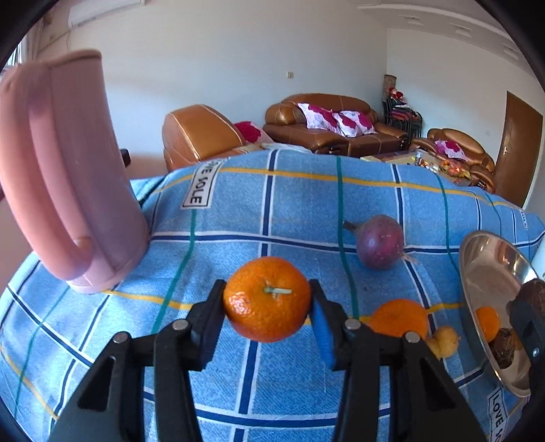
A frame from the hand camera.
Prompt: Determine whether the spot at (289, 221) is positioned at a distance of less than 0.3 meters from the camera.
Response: yes

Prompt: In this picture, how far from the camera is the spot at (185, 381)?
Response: 0.049 meters

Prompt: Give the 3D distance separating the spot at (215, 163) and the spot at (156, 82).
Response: 2.071 meters

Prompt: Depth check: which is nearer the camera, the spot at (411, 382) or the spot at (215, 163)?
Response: the spot at (411, 382)

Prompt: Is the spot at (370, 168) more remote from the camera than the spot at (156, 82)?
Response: no

